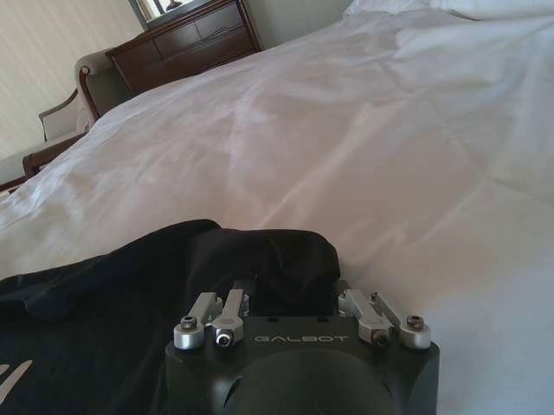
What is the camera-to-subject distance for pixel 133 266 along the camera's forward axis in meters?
0.289

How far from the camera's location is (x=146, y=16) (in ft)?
9.592

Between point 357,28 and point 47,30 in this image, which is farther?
point 47,30

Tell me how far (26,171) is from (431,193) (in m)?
1.808

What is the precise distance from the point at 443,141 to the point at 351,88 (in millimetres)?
230

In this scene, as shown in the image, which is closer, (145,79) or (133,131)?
(133,131)

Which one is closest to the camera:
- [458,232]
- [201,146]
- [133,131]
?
[458,232]

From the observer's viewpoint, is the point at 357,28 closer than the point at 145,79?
Yes

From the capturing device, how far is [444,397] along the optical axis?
143 mm

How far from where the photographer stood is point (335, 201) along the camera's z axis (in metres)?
0.304

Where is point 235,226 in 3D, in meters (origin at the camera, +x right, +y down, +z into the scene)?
(-0.037, 0.017, 0.338)

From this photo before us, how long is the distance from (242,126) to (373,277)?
389mm

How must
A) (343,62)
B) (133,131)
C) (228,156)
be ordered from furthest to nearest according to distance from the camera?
(133,131), (343,62), (228,156)

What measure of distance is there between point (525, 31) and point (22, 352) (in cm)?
60.3

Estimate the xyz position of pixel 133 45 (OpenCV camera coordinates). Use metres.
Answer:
(-1.091, -1.297, 2.636)

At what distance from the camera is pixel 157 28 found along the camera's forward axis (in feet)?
8.459

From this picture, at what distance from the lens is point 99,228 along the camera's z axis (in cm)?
43.2

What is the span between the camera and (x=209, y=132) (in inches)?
22.89

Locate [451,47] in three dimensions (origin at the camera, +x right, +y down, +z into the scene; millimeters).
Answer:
(251, -230, 472)

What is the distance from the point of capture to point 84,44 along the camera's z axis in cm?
308.2

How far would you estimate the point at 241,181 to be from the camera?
40.7 cm

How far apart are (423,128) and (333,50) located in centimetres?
44.1

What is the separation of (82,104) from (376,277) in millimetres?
3345
